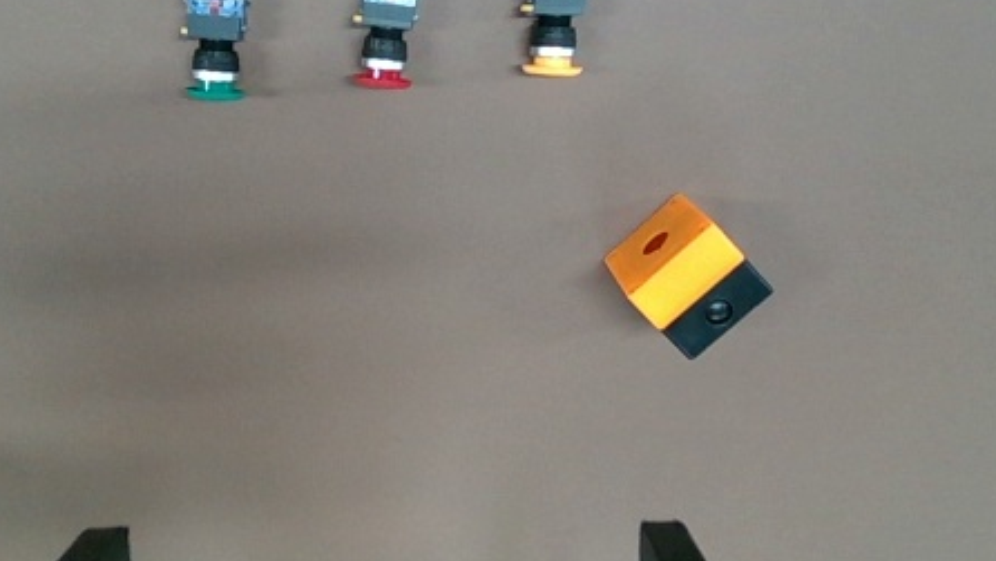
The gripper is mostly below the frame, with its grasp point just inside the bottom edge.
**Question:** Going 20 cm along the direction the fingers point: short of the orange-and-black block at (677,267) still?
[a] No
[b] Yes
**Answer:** b

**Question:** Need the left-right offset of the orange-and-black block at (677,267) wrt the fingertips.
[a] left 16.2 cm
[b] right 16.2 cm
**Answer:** b

